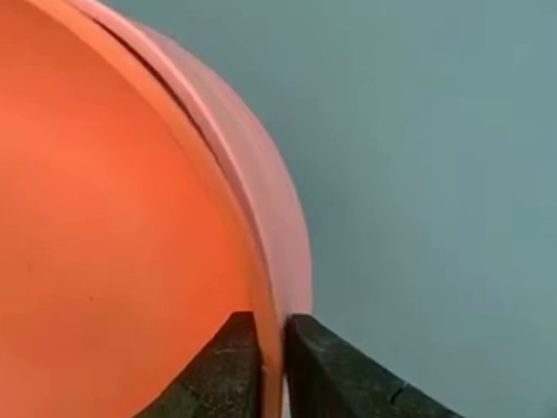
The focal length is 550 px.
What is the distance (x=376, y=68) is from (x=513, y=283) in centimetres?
9.8

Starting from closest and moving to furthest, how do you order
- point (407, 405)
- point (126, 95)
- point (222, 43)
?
point (407, 405)
point (126, 95)
point (222, 43)

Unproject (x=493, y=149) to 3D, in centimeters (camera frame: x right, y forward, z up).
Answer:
(8.0, 21.8, 2.2)

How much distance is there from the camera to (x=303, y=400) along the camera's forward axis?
88mm

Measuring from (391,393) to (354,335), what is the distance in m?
0.150

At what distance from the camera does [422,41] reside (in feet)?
0.701

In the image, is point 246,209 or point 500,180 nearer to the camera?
point 246,209

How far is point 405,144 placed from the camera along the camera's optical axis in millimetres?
216

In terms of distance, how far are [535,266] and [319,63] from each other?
0.114 metres

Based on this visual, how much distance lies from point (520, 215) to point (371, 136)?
0.064m

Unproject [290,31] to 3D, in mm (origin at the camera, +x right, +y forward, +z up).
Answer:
(4, 212, 67)

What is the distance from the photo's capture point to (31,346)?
14.2 cm

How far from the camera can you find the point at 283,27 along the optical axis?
0.212m

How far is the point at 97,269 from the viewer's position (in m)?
0.137

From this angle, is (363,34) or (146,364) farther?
(363,34)

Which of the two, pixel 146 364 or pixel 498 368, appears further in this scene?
pixel 498 368

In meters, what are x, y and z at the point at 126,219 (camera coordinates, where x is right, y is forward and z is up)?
(-0.038, 0.132, -0.002)

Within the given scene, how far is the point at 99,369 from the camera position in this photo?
14.2 cm

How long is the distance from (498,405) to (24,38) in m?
0.210

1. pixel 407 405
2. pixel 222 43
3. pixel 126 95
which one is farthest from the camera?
pixel 222 43

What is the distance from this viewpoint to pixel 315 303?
216 millimetres

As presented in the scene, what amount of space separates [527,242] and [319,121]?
0.092 metres

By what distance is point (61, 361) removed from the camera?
14.3cm
